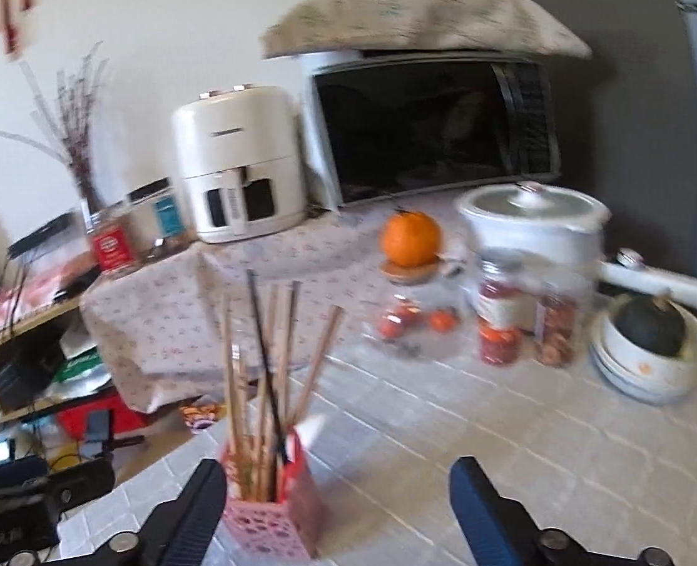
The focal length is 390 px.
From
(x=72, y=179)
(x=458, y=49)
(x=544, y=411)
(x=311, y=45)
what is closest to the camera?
(x=544, y=411)

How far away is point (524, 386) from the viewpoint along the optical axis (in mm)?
435

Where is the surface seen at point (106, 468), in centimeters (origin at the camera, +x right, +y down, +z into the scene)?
(-12.0, 8.5, 14.5)

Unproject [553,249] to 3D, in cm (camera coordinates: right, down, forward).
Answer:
(26.4, -5.4, 45.2)

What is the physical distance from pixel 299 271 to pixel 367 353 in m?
0.248

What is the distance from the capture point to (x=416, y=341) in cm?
56.8

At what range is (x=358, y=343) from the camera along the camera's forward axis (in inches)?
23.43

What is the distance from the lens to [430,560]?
262 mm

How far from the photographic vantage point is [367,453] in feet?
1.276

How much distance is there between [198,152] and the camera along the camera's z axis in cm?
65.8

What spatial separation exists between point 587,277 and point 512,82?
15.71 inches

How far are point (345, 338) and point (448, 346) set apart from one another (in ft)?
0.893

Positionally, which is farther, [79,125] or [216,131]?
[79,125]

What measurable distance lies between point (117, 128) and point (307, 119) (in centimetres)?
54.4

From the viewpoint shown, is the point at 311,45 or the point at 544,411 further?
the point at 311,45

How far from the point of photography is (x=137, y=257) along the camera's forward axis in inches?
28.03

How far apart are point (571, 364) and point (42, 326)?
118.1 centimetres

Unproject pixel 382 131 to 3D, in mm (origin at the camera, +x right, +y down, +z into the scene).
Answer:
(58, -265, 632)

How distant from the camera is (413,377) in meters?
0.495

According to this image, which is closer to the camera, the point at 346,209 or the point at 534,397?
the point at 534,397

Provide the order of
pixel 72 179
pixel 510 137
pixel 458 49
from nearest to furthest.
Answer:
pixel 458 49 → pixel 510 137 → pixel 72 179

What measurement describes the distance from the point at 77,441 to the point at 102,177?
2.454ft

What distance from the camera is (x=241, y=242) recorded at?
71.8cm
